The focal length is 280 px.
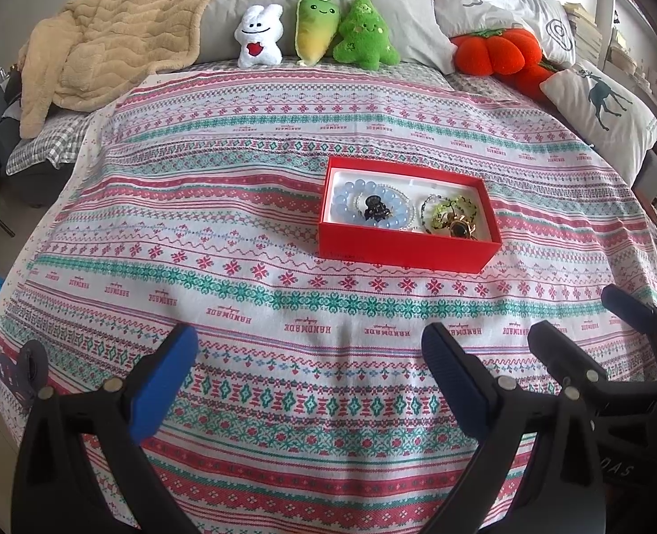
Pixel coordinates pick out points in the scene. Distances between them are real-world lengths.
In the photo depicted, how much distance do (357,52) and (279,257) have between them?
542 millimetres

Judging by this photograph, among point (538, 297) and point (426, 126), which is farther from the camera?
point (426, 126)

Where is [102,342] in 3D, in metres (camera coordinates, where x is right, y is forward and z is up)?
(-0.221, 0.197, -0.081)

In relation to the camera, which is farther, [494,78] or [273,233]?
[494,78]

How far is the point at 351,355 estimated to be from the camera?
0.721 ft

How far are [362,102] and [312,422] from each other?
441 mm

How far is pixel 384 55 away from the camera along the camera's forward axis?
0.502 m

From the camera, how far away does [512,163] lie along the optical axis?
0.366 meters

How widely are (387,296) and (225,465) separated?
0.198 metres

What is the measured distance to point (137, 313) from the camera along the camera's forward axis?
220mm

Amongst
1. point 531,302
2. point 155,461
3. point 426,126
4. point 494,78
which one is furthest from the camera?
point 494,78

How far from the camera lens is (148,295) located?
0.228 meters

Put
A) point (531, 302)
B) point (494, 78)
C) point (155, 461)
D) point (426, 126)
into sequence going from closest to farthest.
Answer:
point (155, 461) → point (531, 302) → point (426, 126) → point (494, 78)

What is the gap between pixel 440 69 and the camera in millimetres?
614

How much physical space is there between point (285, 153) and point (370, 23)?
0.446 metres

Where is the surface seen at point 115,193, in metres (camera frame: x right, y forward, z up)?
(-0.292, 0.287, 0.098)

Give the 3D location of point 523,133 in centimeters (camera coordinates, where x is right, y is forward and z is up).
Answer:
(37.6, 37.6, 24.1)

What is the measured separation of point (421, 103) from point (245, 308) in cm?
42.8

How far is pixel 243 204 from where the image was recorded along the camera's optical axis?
28.7cm

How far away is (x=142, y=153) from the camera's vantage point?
13.67 inches

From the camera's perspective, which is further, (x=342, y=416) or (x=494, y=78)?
(x=494, y=78)

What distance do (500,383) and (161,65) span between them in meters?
0.770

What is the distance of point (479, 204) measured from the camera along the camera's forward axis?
10.33 inches
